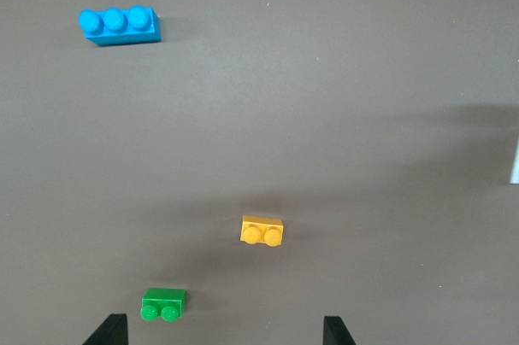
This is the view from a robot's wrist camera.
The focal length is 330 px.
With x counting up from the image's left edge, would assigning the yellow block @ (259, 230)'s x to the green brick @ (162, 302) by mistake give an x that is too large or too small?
too large
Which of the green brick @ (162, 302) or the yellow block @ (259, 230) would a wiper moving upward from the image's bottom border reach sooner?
the green brick
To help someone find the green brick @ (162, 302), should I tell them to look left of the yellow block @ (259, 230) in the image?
yes
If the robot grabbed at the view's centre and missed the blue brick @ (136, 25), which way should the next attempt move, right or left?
left
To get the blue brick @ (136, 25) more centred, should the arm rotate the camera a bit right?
no
